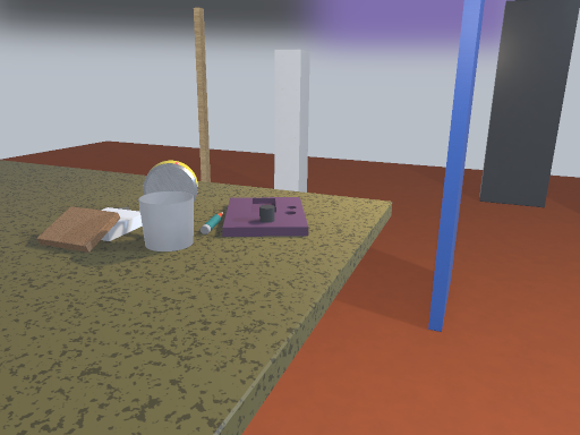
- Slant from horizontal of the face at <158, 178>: 89 degrees
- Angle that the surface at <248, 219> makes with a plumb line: 90 degrees
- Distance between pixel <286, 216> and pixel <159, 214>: 20.1 cm
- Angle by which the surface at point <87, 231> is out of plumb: 67 degrees
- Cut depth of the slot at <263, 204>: 1.0 cm
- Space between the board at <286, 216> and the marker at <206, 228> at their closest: 0.7 cm
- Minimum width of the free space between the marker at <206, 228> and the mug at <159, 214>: 2.0 cm
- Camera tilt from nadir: 73 degrees
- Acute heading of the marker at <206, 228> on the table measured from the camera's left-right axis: 81 degrees
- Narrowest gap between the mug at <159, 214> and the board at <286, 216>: 4.1 cm
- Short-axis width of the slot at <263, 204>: 4.0 cm
